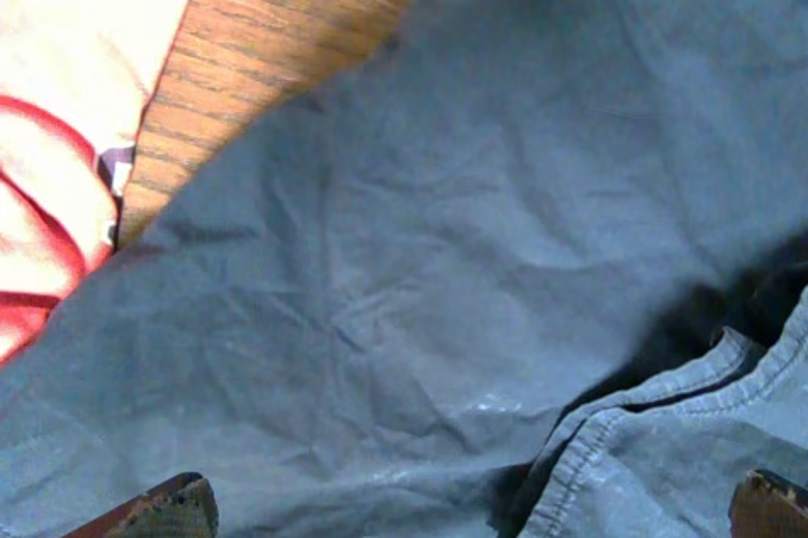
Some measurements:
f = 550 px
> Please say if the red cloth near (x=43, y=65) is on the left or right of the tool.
left
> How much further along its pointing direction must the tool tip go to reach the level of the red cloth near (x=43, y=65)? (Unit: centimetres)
13.9 cm
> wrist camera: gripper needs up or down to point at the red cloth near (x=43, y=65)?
up
